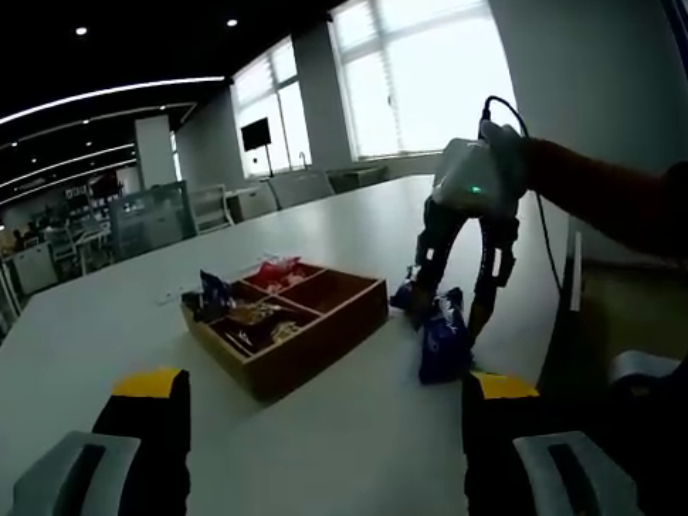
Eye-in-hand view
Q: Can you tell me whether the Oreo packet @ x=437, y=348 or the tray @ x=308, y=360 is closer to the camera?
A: Oreo packet
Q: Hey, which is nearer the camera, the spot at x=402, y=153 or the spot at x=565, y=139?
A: spot at x=565, y=139
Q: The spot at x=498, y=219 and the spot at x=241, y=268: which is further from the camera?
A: spot at x=241, y=268
